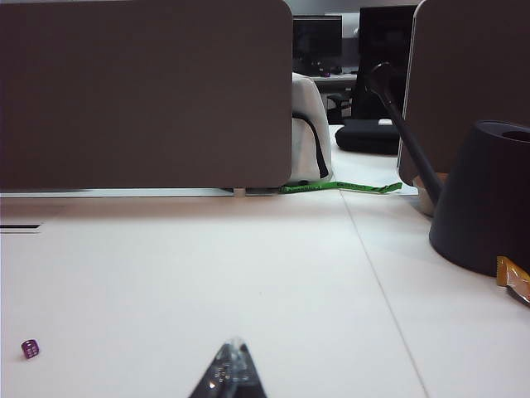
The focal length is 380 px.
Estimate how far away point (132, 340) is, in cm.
37.6
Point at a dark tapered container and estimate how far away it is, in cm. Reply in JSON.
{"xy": [488, 195], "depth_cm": 45.3}
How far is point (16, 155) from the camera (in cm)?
70.1
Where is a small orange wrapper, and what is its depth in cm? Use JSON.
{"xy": [513, 278], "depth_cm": 43.2}
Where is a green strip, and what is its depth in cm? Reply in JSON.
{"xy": [316, 187], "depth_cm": 76.1}
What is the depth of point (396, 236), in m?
0.571
